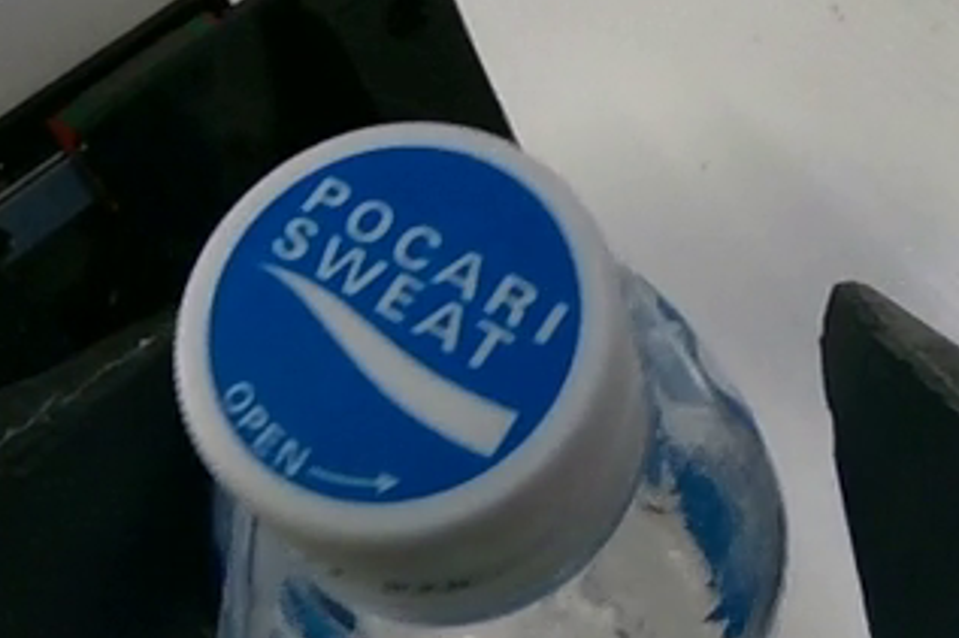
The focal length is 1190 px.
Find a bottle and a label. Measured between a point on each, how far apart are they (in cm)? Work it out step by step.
Bottle: at (503, 527), depth ≈ 8.3 cm
Label: at (394, 306), depth ≈ 8.7 cm
Difference across the image ≈ 1.7 cm
Depth difference = 8.7 - 8.3 = 0.4 cm
Total distance = √(difference across the image² + depth difference²) = √(1.7² + 0.4²) = 1.7 cm
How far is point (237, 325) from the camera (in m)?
0.09
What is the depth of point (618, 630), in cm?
10.5
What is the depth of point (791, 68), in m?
0.40
